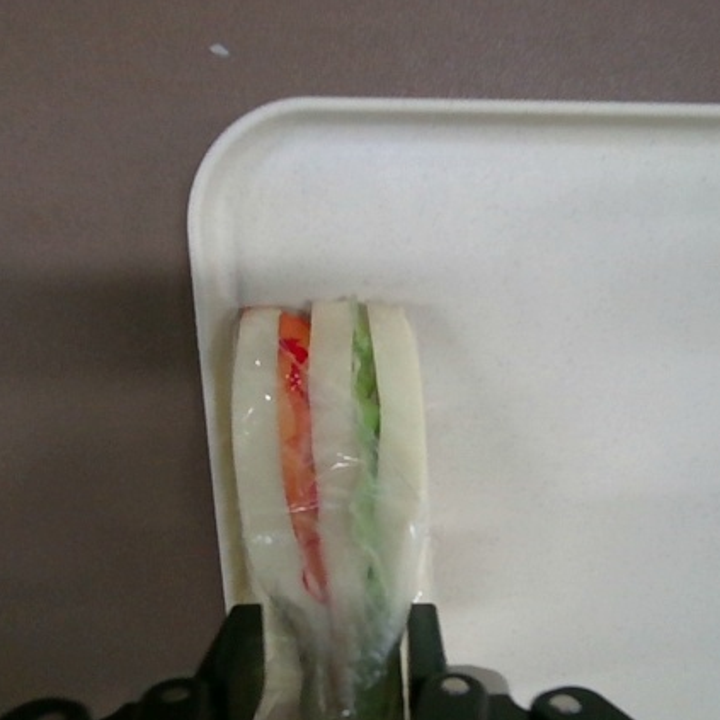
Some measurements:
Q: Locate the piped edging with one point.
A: not in this picture
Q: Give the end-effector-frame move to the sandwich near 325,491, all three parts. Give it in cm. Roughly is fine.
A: 1 cm to the left / 4 cm up / 0 cm back
